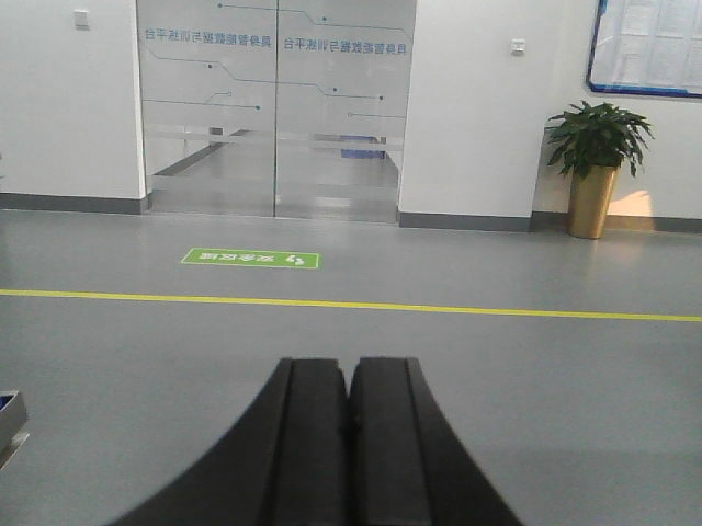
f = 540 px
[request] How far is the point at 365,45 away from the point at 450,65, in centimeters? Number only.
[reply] 57.9
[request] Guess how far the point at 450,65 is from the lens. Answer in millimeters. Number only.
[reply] 3595
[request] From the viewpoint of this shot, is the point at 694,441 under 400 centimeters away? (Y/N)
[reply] Y
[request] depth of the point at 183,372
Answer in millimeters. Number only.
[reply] 1868
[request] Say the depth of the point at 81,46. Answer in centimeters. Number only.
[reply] 350.0
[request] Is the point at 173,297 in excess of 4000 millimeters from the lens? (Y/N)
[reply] N
